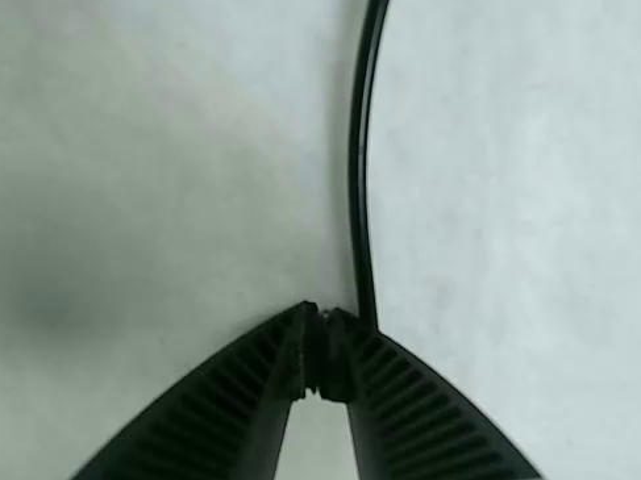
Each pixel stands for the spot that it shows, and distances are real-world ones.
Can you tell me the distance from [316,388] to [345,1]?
78 mm

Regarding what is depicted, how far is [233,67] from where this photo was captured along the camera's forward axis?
112mm

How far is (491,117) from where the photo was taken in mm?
117

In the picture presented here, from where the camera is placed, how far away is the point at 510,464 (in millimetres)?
85

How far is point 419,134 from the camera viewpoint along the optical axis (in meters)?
0.120

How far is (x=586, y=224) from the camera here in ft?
0.413

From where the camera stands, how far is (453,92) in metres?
0.116

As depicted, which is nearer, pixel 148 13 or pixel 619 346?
pixel 148 13

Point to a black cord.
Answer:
(362,132)

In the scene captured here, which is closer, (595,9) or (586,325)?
(595,9)

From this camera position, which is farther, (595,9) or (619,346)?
(619,346)

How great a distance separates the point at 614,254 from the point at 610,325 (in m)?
0.018

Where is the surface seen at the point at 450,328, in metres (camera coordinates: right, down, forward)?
(0.030, 0.021, 0.136)

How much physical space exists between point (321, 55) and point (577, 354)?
0.298 ft

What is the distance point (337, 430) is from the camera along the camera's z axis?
0.144 meters

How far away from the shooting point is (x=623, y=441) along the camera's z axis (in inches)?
5.85

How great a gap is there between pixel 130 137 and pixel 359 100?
45mm

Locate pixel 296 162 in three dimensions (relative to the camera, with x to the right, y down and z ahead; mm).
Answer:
(-5, -15, 119)
